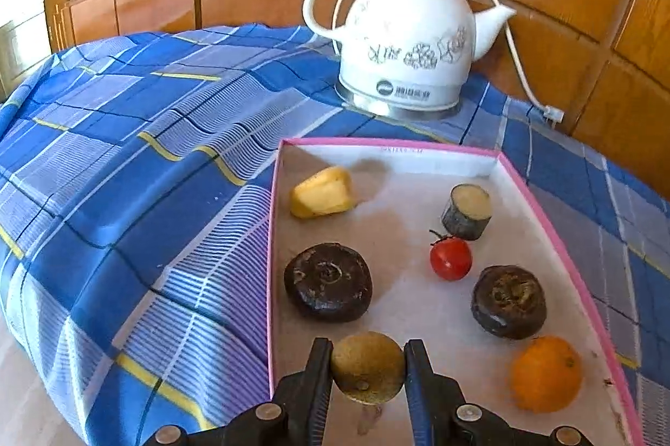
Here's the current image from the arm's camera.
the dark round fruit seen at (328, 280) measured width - 44 millimeters
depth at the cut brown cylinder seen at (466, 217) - 215 millimeters
